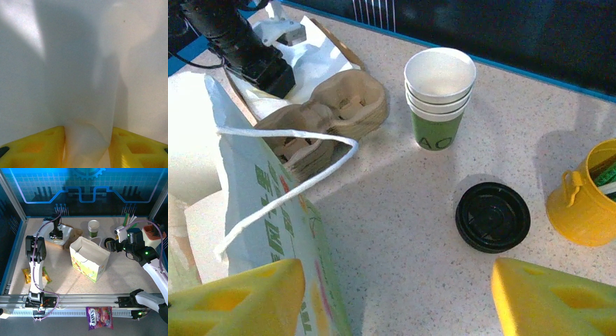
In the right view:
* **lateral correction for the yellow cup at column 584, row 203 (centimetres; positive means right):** 21
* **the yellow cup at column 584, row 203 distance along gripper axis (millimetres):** 186
